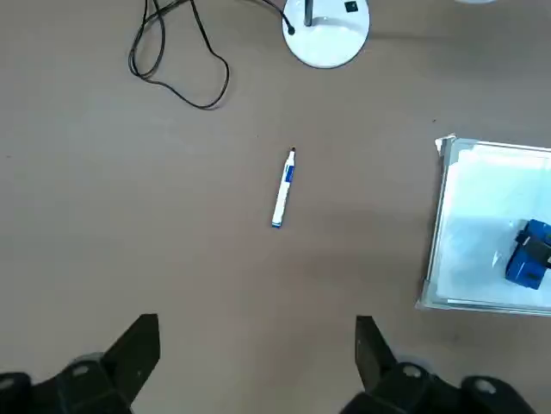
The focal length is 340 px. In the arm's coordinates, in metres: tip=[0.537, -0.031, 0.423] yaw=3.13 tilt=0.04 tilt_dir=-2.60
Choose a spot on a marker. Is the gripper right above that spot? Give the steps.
Marker: at (289, 164)
Going straight down, the gripper lands at: (268, 215)
Gap right in the picture ≈ 0.037 m
Gap up in the picture ≈ 0.085 m
Picture right, in the arm's axes = (cos(yaw), sin(yaw)) = (cos(3.13), sin(3.13)) = (-1.000, 0.012)
Picture up, in the arm's axes = (-sin(yaw), cos(yaw)) = (-0.012, -1.000)
Move = gap right × picture right + gap up × picture up = 0.037 × (-1.000, 0.012) + 0.085 × (-0.012, -1.000) = (-0.038, -0.085) m
Target = tip + move = (0.537, -0.031) + (-0.038, -0.085) = (0.499, -0.116) m
Length of the move = √((-0.038)² + (-0.085)²) = 0.093 m
Lined up (within 0.02 m)? 0.093 ≥ 0.02, so no
